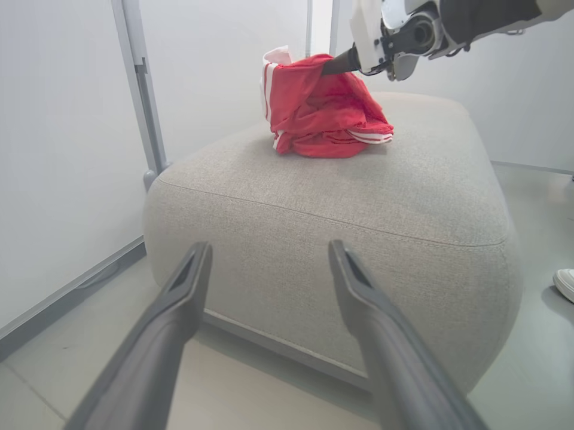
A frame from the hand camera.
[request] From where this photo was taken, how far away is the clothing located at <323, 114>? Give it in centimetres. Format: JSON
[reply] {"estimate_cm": 40.2}
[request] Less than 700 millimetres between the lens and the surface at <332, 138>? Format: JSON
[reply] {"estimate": true}
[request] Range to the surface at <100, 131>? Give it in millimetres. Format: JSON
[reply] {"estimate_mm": 567}
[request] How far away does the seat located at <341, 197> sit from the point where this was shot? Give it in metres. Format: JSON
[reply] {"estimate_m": 0.346}
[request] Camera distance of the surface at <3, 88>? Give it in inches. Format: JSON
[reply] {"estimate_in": 15.4}
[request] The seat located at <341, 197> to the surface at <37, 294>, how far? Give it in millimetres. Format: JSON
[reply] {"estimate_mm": 597}
